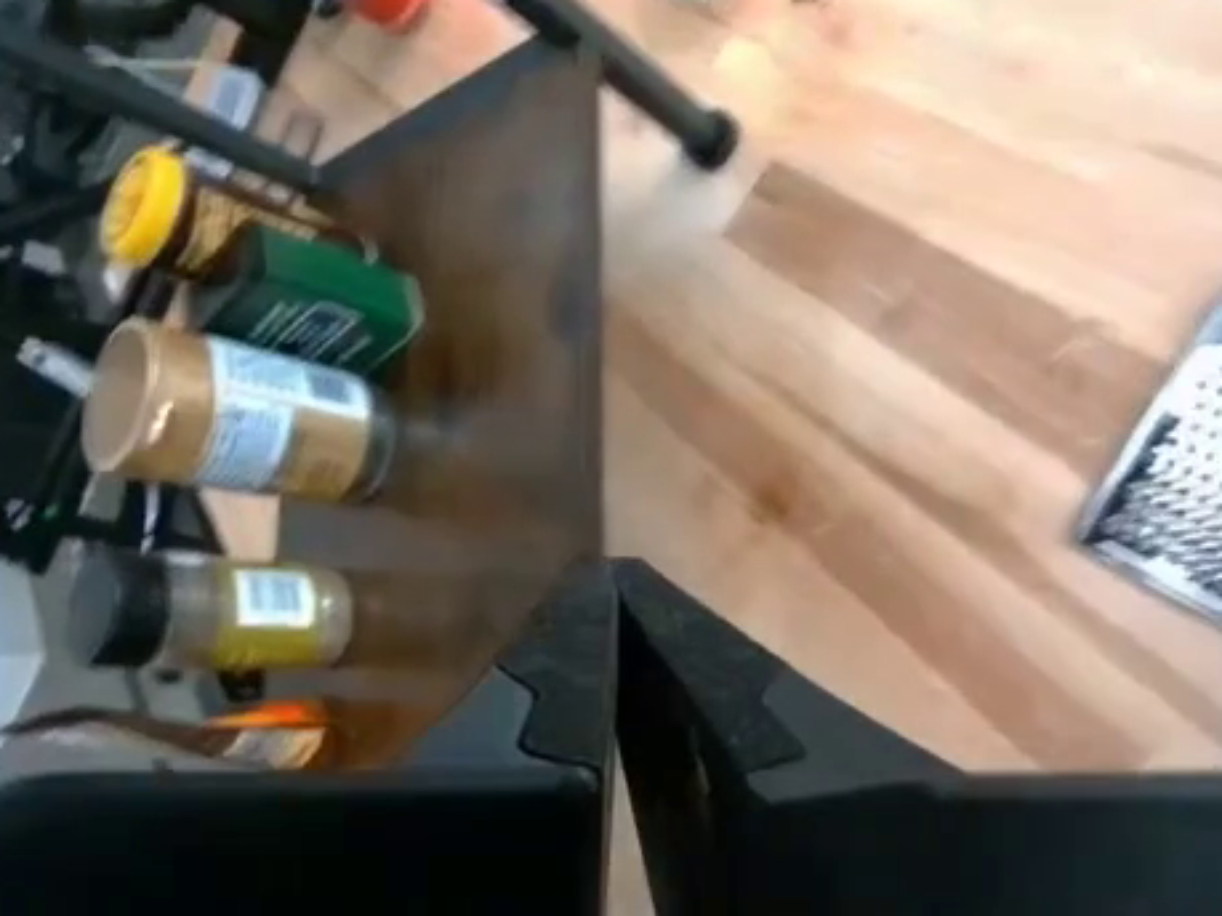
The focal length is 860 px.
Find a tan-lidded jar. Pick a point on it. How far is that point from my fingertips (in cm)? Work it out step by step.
Where the fingertips would meet: at (614, 590), depth ≈ 10.9 cm
Tan-lidded jar: at (222, 414), depth ≈ 31.2 cm
Forward = object depth − fingertip depth = 31.2 − 10.9 = 20.3 cm
Right of the fingertips ≈ -12.2 cm
Down from the fingertips ≈ -2.9 cm
Total distance = √(forward² + right² + down²) = √(20.3² + (-12.2)² + (-2.9)²) = 23.9 cm
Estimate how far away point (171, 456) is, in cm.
30.8
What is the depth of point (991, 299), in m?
0.33
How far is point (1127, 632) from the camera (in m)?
0.28
